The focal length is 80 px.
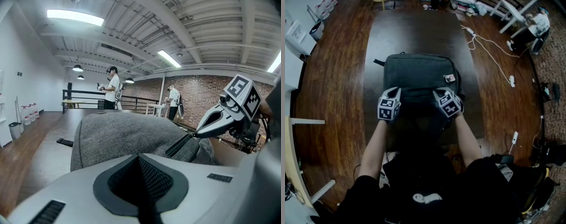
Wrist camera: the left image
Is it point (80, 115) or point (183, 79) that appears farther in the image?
point (183, 79)

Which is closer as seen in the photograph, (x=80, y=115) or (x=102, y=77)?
(x=80, y=115)

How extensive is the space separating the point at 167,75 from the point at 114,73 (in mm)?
3532

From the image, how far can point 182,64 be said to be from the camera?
3549mm

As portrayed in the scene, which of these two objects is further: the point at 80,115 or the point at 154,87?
the point at 154,87

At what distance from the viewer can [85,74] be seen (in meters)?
4.754

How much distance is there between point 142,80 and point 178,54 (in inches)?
157.72

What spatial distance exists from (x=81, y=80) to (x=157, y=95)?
5.636 meters

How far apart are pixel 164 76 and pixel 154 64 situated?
3.507 feet

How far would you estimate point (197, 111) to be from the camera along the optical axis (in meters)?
3.102

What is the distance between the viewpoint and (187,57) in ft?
9.254

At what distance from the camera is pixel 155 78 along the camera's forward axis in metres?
4.911

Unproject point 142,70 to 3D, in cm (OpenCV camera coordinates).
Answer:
(12.7, -300.3, 521.2)

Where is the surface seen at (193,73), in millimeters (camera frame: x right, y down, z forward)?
(2577, -1863, 3138)

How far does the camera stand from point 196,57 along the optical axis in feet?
7.057

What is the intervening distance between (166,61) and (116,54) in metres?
2.566

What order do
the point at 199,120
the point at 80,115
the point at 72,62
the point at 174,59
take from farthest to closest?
the point at 72,62
the point at 199,120
the point at 174,59
the point at 80,115

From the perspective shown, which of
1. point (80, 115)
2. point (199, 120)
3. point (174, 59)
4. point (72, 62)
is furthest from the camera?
point (72, 62)

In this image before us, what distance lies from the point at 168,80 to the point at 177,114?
2049 mm

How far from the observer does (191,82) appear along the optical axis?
329.1cm

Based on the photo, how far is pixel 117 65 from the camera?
4.318m

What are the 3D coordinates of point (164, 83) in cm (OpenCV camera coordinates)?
(144.2, -170.8, 446.1)

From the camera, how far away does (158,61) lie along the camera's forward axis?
3639 mm
